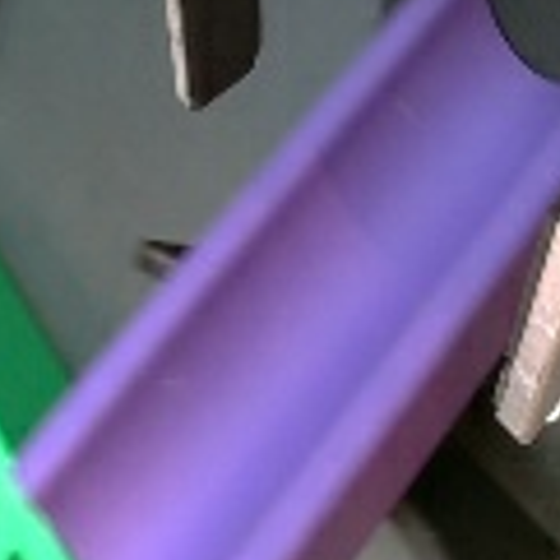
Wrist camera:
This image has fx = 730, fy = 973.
The image puts the spot at pixel <266, 118> at a depth of 0.28 meters.
The camera is separated from the spot at pixel <242, 219> by 0.17 meters.
The spot at pixel <349, 358> and the spot at pixel <113, 506> sit about 0.06 meters from each other.
In camera coordinates, the spot at pixel <349, 358> has a depth of 0.17 meters.
From the camera's viewpoint, the closer of the spot at pixel <85, 99> and the spot at pixel <113, 506> is the spot at pixel <113, 506>.
Of the two, the spot at pixel <511, 289> and the spot at pixel <293, 76>, the one nearest the camera is the spot at pixel <511, 289>.
